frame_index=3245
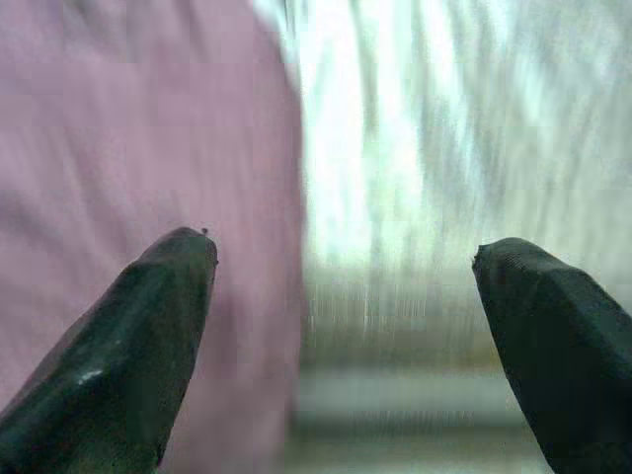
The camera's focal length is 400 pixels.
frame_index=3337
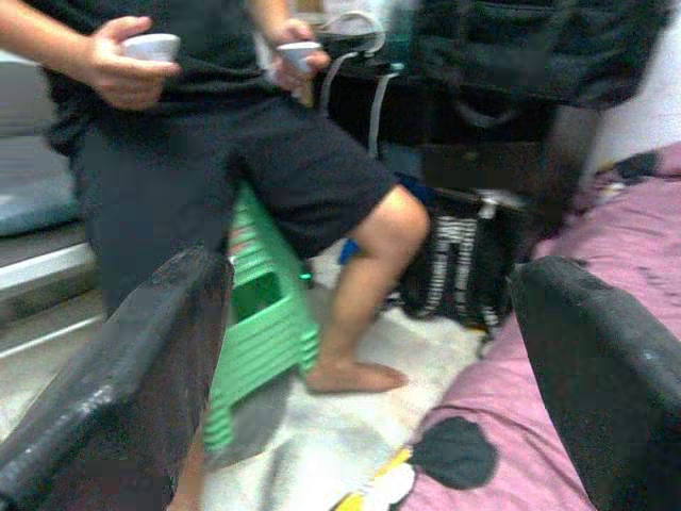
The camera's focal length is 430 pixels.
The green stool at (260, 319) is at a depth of 87.1 cm.
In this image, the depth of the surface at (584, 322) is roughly 7.3 cm.
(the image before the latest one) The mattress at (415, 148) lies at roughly 23.3 cm from the camera.
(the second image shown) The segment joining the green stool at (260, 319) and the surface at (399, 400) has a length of 39.6 cm.
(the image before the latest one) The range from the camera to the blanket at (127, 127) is 19.4 cm.
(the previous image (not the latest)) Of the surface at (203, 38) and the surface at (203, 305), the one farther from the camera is the surface at (203, 38).
